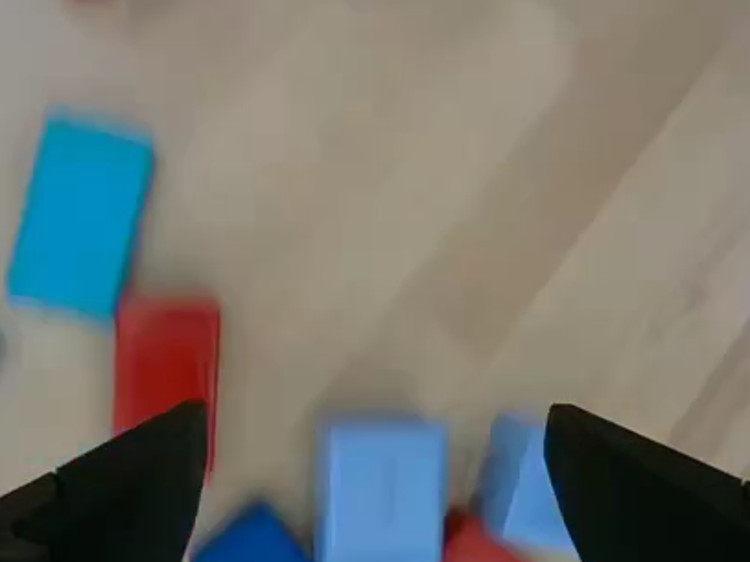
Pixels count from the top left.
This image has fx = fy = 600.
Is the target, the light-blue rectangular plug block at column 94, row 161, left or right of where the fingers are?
Left
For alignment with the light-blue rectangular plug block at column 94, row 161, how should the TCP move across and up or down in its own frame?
Left by 84 mm; up by 39 mm
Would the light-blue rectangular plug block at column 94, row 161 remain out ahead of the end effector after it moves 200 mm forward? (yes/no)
No
